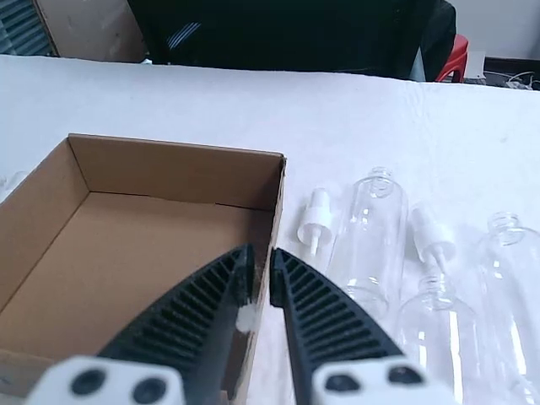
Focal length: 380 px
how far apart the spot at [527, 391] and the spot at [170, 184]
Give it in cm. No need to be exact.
25 centimetres.
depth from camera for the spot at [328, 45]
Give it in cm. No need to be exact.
59 centimetres.
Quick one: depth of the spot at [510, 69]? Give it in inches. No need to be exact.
78 inches.
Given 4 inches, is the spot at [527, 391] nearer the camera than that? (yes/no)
No.
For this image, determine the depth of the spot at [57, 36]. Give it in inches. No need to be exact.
44 inches.
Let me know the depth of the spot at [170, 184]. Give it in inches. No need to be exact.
11 inches.
